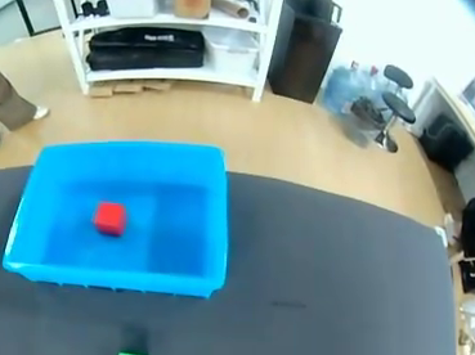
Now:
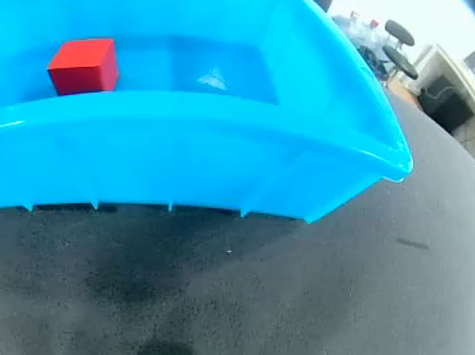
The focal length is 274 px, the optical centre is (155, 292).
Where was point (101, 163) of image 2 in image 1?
[118, 282]
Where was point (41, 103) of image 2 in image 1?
[101, 272]
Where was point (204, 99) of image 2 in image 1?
[144, 275]
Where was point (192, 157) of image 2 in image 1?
[147, 283]
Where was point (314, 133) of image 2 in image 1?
[177, 281]
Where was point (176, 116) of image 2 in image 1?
[137, 280]
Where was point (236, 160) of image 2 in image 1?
[161, 284]
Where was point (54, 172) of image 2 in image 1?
[102, 282]
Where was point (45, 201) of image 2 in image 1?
[95, 286]
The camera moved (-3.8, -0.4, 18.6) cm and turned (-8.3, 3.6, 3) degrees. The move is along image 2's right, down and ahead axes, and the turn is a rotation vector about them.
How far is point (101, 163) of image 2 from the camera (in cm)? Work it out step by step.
Match in image 1: (118, 282)
Lens distortion: too large to triangulate
Estimated depth ~ 8.4 cm
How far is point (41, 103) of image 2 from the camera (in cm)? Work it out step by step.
Match in image 1: (101, 272)
Lens distortion: too large to triangulate
Estimated depth ~ 5.1 cm
